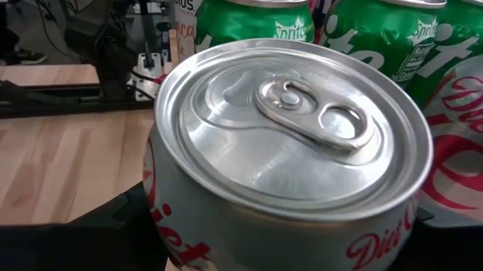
State the lateral offset of the red-and-white can at (185, 32) with respect to the gripper tips. Measure in cm. Round it.
=> left by 5 cm
Operator question: is the green can at (230, 19) to the gripper's left in this view?
=> yes
In image terms, is the silver can at (460, 86) left of the end effector?
=> no
